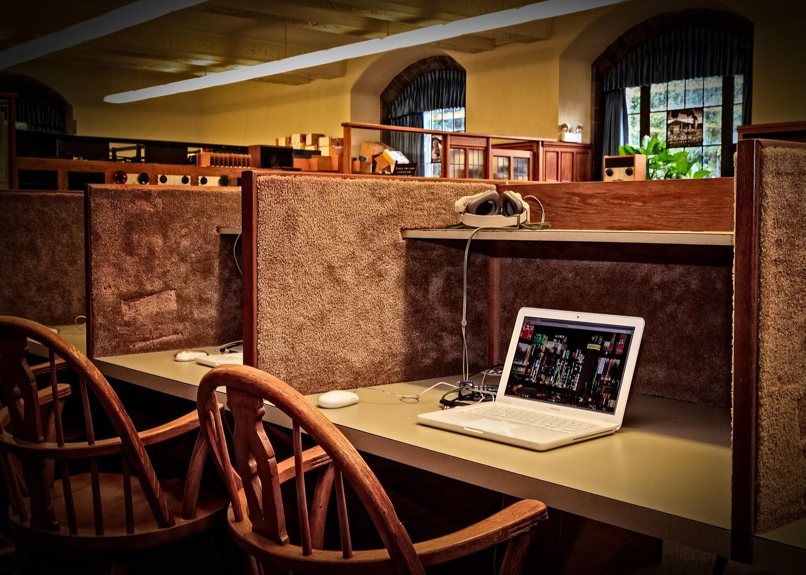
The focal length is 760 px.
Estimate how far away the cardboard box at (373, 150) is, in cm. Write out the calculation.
Edge pixels: (360, 146), (393, 149)
Physical size ≈ 40.5 cm
Size in pixels = √((393 - 360)² + (149 - 146)²) = 33 px
Distance = focal length × physical size / size in pixels = 760 × 40.5 / 33 = 932.7 cm
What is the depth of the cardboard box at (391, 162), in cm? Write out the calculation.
Edge pixels: (375, 161), (409, 161)
Physical size ≈ 34.1 cm
Size in pixels = 409 - 375 = 34 px
Distance = focal length × physical size / size in pixels = 760 × 34.1 / 34 = 762.2 cm
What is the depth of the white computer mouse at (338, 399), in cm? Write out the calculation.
Edge pixels: (317, 401), (358, 396)
Physical size ≈ 7.7 cm
Size in pixels = √((358 - 317)² + (401 - 396)²) = 41 px
Distance = focal length × physical size / size in pixels = 760 × 7.7 / 41 = 142.7 cm
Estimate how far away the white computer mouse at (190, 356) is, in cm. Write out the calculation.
Edge pixels: (174, 356), (207, 354)
Physical size ≈ 8.5 cm
Size in pixels = √((207 - 174)² + (356 - 354)²) = 33 px
Distance = focal length × physical size / size in pixels = 760 × 8.5 / 33 = 195.8 cm
